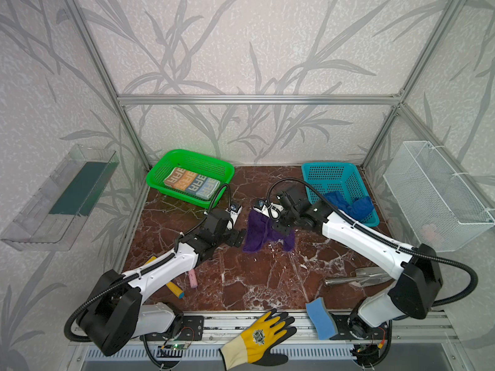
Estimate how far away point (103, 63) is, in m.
0.852
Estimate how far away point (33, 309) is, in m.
0.611
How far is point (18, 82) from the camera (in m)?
0.572
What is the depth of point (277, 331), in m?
0.719
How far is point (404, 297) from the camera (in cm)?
44.7
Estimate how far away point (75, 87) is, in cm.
76.5
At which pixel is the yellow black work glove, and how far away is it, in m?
(255, 346), 0.704 m
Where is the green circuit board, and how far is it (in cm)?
(165, 351), 73.7 cm
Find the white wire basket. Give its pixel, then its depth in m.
(445, 206), 0.634 m
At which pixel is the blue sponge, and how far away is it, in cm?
(324, 322), 73.1 cm
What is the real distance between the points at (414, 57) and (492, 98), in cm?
33.2
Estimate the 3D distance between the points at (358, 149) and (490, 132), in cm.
58.5
